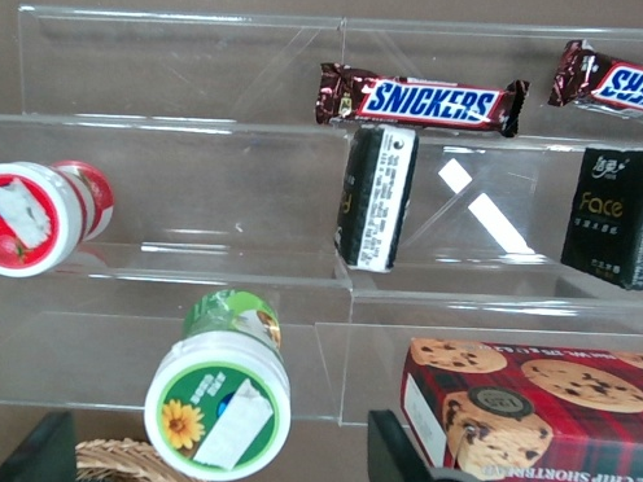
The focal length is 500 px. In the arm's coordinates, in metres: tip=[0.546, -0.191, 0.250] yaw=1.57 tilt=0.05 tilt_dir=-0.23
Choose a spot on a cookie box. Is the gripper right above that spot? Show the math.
Cookie box: at (541, 421)
Going straight down, the gripper lands at: (229, 377)
Error right in the image ≈ 0.118 m
Error up in the image ≈ -0.023 m
Image right, in the arm's axes = (cos(yaw), sin(yaw)) = (cos(1.57), sin(1.57)) = (0.001, 1.000)
Image up, in the arm's axes = (-sin(yaw), cos(yaw)) = (-1.000, 0.001)
Move = error right × image right + error up × image up = 0.118 × (0.001, 1.000) + (-0.023) × (-1.000, 0.001) = (0.023, 0.118) m
New position = tip + move = (0.546, -0.191) + (0.023, 0.118) = (0.569, -0.073) m
Length of the move = √(0.023² + 0.118²) = 0.120 m
Lined up (within 0.02 m)? 0.120 ≥ 0.02, so no
